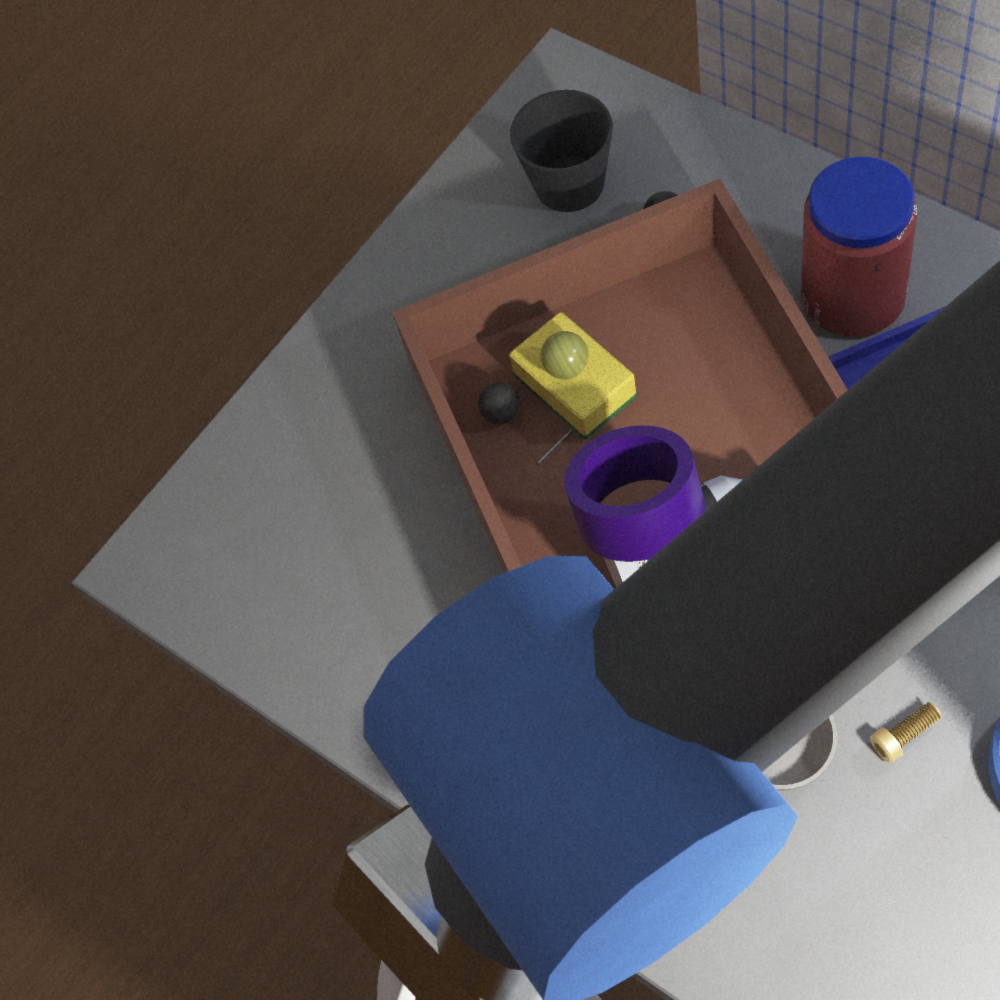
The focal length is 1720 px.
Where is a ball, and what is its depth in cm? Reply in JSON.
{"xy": [564, 355], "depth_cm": 138.7}
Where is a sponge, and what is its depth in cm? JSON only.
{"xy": [580, 392], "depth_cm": 141.1}
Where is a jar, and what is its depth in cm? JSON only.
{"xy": [857, 246], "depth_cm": 133.6}
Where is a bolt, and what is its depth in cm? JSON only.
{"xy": [904, 732], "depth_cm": 126.3}
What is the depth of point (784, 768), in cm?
127.9
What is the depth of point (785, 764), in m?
1.28
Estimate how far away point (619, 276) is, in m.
1.50
